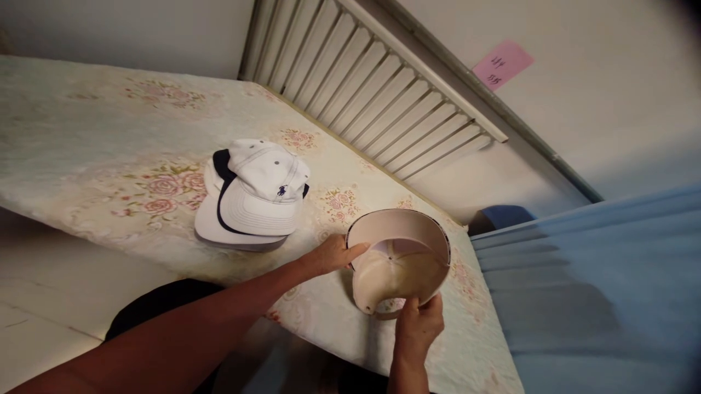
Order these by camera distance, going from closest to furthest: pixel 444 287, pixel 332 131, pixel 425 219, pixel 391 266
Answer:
1. pixel 425 219
2. pixel 391 266
3. pixel 444 287
4. pixel 332 131

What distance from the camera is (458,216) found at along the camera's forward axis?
117.8 cm

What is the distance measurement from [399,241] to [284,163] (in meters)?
0.33

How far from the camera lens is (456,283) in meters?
0.64

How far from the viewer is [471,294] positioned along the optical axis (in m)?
0.64

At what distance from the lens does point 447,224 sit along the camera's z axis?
974 millimetres

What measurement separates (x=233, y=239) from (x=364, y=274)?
0.962 ft

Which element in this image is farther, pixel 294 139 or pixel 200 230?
pixel 294 139

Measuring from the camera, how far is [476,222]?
111.9 centimetres

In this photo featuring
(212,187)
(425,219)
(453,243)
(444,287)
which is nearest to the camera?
(425,219)

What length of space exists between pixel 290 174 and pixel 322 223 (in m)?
0.21

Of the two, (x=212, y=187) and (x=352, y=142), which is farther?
(x=352, y=142)

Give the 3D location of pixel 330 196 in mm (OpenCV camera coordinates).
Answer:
(-62, -4, 559)

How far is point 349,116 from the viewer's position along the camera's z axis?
88.3 centimetres

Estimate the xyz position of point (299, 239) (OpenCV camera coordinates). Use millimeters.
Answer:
(-113, 126, 396)

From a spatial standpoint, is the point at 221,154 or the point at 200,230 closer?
the point at 200,230

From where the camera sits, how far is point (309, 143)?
2.302 ft

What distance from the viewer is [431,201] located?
108.9cm

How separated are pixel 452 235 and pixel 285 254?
0.86 m

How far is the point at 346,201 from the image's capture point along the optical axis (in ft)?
1.94

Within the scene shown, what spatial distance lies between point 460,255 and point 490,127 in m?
0.75

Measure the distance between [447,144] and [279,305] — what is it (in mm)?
981

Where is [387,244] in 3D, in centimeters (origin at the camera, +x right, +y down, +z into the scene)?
(8.9, 14.4, 41.1)
